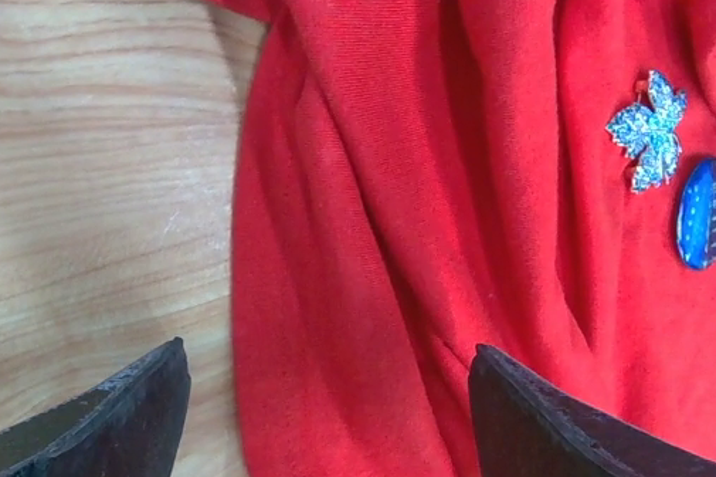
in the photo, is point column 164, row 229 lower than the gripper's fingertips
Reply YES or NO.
NO
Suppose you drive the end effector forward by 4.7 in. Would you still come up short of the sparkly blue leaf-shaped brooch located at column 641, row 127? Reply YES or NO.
NO
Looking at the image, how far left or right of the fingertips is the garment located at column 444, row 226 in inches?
1.2 right
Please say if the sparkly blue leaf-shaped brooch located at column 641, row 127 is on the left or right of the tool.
right
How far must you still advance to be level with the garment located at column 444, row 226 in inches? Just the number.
1.1
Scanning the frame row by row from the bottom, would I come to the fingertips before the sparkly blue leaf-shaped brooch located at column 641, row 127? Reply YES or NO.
YES
